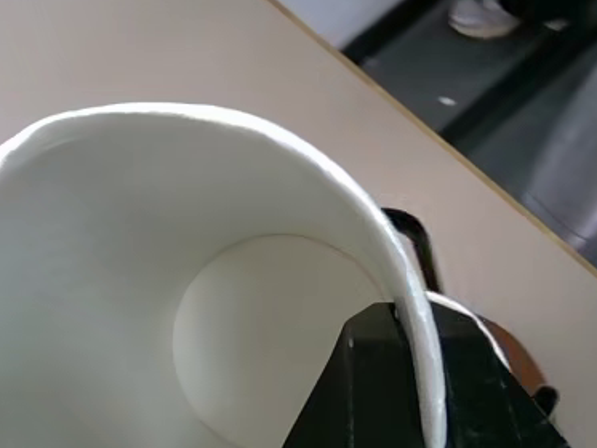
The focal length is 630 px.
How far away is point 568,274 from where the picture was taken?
27.8cm

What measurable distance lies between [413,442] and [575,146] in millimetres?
439

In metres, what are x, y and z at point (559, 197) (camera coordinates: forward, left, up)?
(0.472, -0.198, 0.020)

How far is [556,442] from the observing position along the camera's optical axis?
5.8cm

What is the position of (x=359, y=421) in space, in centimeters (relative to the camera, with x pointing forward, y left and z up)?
(6.2, -0.6, -2.0)

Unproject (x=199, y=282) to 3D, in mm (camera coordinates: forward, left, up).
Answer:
(137, 21, -13)

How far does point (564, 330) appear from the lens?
10.56 inches

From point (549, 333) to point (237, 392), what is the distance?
18.2 centimetres

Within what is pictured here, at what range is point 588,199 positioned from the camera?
17.75 inches

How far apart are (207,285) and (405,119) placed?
22.0 centimetres

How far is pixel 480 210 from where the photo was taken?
300mm

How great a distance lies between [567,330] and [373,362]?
229 millimetres

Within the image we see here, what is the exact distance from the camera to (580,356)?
26.2cm

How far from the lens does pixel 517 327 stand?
274mm

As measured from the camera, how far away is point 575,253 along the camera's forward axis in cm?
28.1

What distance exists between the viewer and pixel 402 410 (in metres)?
0.063

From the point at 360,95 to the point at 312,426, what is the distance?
29.7 cm

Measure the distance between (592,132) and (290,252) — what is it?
0.374 metres
